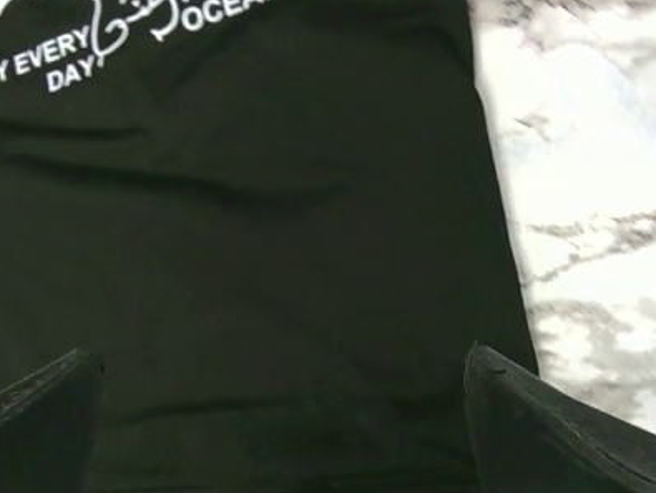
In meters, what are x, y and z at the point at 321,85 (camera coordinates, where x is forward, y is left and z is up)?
(0.332, 0.004, 0.081)

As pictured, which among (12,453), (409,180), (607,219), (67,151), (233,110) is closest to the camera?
(12,453)

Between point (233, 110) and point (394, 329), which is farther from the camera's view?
point (233, 110)

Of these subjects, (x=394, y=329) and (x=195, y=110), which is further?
(x=195, y=110)

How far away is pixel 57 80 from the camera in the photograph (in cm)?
38.8

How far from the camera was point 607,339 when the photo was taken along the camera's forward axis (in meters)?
0.291

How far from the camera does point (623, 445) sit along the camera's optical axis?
87 millimetres

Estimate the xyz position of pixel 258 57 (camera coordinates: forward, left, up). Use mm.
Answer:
(344, 37, 99)

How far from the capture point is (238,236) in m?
0.345

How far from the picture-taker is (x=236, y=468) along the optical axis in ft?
1.115

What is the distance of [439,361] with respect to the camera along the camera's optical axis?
0.308m

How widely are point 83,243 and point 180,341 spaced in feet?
0.275

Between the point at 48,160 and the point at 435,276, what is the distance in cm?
23.9

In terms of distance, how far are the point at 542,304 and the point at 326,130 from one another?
13.4 centimetres

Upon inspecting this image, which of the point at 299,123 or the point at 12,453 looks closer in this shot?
the point at 12,453

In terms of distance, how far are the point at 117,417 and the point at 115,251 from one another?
95 millimetres

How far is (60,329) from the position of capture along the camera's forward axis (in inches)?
14.90

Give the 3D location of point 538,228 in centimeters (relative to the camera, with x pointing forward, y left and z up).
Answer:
(30.2, -9.6, 0.8)

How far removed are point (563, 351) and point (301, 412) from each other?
0.429 feet

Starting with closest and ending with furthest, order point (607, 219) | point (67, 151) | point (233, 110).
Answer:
point (607, 219) < point (233, 110) < point (67, 151)

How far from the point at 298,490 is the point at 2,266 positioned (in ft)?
0.742

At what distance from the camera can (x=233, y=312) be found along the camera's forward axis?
13.58 inches

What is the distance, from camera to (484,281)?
30.4 cm
